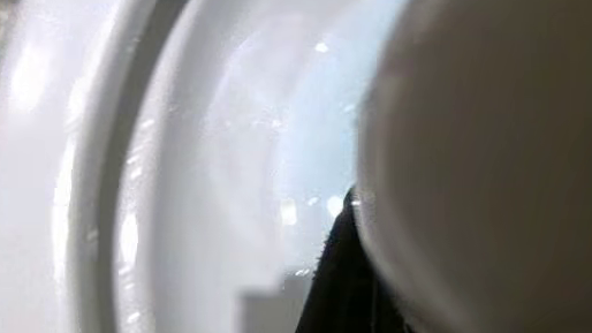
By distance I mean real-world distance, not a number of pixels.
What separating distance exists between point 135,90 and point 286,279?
148 millimetres

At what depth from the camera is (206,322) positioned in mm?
401

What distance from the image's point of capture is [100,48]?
321 millimetres

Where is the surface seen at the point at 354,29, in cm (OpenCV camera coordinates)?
(3.7, -8.3, 45.7)

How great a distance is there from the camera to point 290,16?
0.43 meters

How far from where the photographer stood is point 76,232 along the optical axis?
1.039 ft

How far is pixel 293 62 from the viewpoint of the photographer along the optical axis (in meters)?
0.45

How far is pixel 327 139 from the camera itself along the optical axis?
46.3 centimetres

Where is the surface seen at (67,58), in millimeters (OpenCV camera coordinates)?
(-92, -44, 321)

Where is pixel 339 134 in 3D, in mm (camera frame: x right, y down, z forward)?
(28, -20, 465)

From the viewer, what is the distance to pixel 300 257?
44.6 centimetres

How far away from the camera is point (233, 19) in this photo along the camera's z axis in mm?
409

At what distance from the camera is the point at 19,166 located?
31.6 centimetres

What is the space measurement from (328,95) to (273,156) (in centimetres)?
5.2
